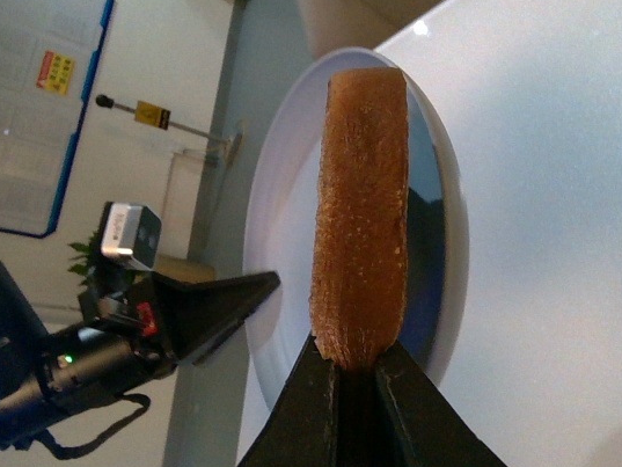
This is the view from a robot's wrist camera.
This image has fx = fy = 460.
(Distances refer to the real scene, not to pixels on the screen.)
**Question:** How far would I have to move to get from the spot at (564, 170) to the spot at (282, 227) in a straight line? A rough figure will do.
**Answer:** 0.29 meters

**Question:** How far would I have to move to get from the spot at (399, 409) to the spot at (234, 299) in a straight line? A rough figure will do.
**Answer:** 0.22 meters

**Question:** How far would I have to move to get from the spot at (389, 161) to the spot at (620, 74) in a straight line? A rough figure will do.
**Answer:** 0.42 meters

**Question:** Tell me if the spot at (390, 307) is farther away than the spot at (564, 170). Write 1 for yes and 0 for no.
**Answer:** 0

